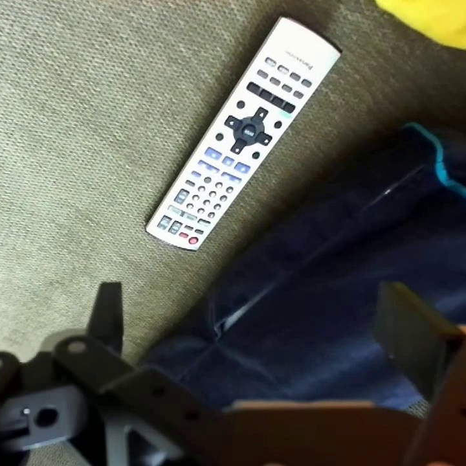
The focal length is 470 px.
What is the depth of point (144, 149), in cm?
36.3
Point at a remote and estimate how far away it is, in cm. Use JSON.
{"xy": [296, 55], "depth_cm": 31.4}
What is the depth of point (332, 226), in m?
0.342
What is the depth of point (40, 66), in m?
0.323
